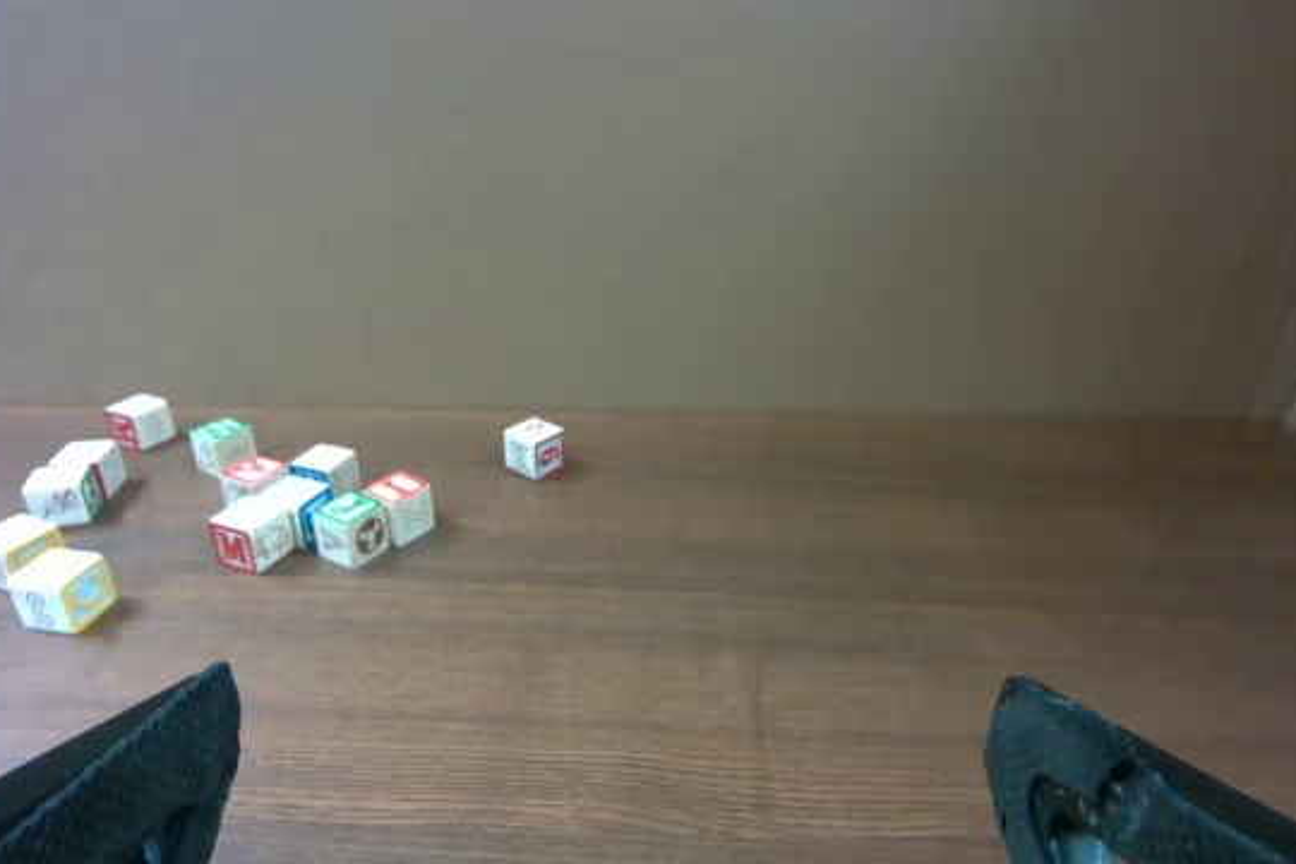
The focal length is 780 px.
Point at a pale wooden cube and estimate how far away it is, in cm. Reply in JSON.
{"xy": [63, 596], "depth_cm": 37.6}
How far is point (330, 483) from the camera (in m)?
0.48
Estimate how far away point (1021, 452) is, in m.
0.57
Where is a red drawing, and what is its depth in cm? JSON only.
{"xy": [229, 541], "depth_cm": 42.8}
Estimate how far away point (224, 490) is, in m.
0.48
